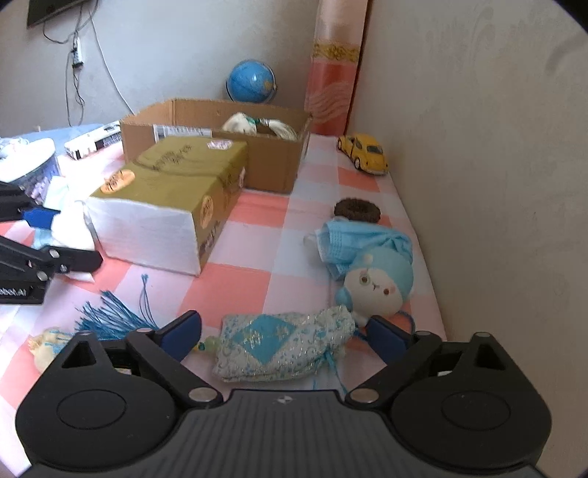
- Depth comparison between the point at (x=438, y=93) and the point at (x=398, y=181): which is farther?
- The point at (x=398, y=181)
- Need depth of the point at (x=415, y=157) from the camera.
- Around 298 mm
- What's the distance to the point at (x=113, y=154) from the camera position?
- Around 359 mm
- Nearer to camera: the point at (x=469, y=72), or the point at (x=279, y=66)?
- The point at (x=469, y=72)
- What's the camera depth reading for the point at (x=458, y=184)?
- Around 201 mm
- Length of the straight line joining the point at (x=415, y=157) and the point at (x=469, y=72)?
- Around 139 mm
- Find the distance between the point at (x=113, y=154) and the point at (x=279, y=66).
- Around 990 mm
